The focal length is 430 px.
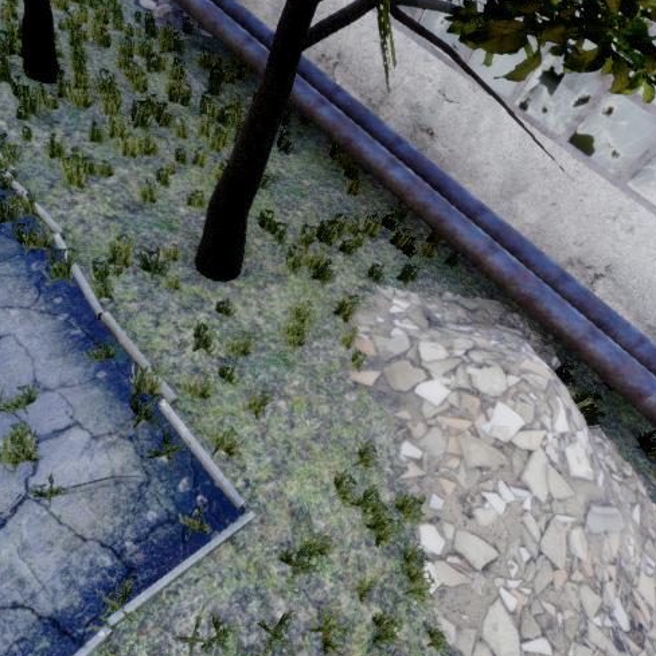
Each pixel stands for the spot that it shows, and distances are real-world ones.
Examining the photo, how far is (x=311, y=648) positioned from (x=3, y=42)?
36.2ft

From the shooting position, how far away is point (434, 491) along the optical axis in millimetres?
5672

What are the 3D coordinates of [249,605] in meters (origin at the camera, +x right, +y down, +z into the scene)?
(-0.76, 2.66, 4.28)

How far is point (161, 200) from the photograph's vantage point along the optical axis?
7.24 m

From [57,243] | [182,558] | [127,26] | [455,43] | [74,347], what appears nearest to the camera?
[182,558]

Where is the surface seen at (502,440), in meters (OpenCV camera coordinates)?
(2.29, 1.46, 5.72)

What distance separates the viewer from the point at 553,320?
735cm

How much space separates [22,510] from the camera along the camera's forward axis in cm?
409

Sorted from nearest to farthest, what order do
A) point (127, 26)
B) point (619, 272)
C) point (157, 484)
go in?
point (157, 484) → point (619, 272) → point (127, 26)

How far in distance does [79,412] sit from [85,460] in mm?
575

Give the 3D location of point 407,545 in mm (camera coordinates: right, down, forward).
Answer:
(906, 2440, 4976)

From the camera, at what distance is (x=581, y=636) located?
17.3 feet

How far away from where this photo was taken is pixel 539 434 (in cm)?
585

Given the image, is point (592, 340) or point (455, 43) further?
point (455, 43)

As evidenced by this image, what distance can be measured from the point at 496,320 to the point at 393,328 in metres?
2.56

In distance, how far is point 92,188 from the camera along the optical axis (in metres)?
6.83

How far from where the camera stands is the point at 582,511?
19.4 feet

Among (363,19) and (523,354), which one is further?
(363,19)

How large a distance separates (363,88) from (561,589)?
10615mm

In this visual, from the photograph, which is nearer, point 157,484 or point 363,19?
point 157,484

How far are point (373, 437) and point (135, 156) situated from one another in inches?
250

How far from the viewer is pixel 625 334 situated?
25.0 feet

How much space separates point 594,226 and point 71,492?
938 centimetres
